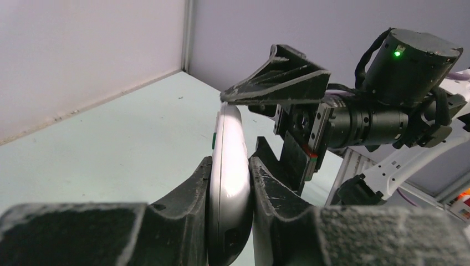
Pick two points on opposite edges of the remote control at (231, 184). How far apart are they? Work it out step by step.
Real span: about 1.7 cm
Edges: (209, 184), (249, 184)
Apparent span = 249 - 209 = 40 px
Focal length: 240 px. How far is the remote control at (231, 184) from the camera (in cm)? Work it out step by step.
Distance = focal length * real span / apparent span = 240 * 1.7 / 40 = 10.2 cm
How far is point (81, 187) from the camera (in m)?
0.519
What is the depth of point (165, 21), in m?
0.837
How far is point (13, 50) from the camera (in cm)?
51.9
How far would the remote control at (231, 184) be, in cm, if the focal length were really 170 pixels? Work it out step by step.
Distance = focal length * real span / apparent span = 170 * 1.7 / 40 = 7.2 cm
